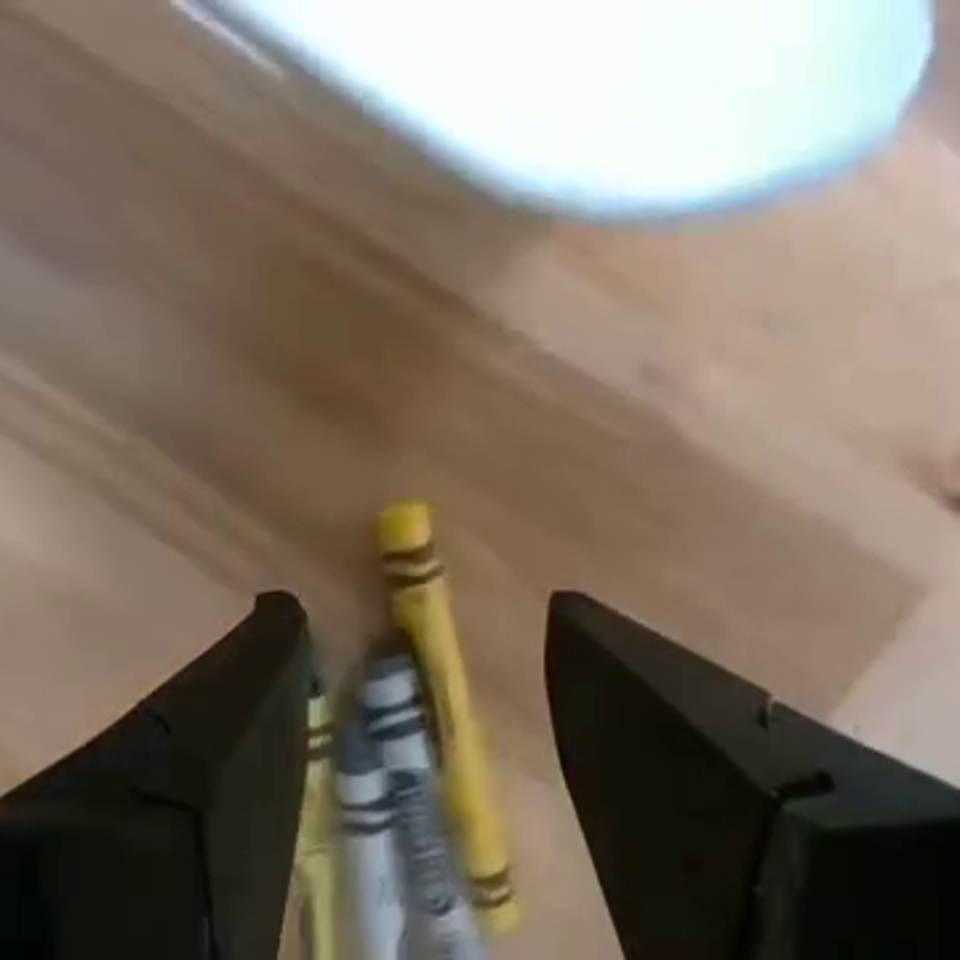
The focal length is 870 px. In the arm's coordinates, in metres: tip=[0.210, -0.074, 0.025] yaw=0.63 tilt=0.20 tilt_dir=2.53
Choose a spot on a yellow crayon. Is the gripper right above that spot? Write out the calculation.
Yellow crayon: at (438, 700)
Where the gripper would land: (434, 551)
Gap right in the image ≈ 0.001 m
Gap up in the image ≈ -0.027 m
Image right, in the arm's axes = (cos(yaw), sin(yaw)) = (cos(0.63), sin(0.63)) = (0.808, 0.589)
Image up, in the arm's axes = (-sin(yaw), cos(yaw)) = (-0.589, 0.808)
Move = gap right · image right + gap up · image up = 0.001 · (0.808, 0.589) + (-0.027) · (-0.589, 0.808) = (0.017, -0.021) m
Goal = tip + move = (0.210, -0.074) + (0.017, -0.021) = (0.227, -0.095) m
Length of the move = √(0.017² + (-0.021)²) = 0.027 m
Lined up (within 0.02 m)? 0.027 ≥ 0.02, so no
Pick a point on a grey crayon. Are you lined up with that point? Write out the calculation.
Grey crayon: at (396, 761)
Where the gripper would land: (434, 551)
Gap right in the image ≈ -0.005 m
Gap up in the image ≈ -0.038 m
Image right, in the arm's axes = (cos(yaw), sin(yaw)) = (cos(0.63), sin(0.63)) = (0.808, 0.589)
Image up, in the arm's axes = (-sin(yaw), cos(yaw)) = (-0.589, 0.808)
Move = gap right · image right + gap up · image up = -0.005 · (0.808, 0.589) + (-0.038) · (-0.589, 0.808) = (0.018, -0.034) m
Goal = tip + move = (0.210, -0.074) + (0.018, -0.034) = (0.228, -0.108) m
Length of the move = √(0.018² + (-0.034)²) = 0.038 m
Lined up (within 0.02 m)? 0.038 ≥ 0.02, so no
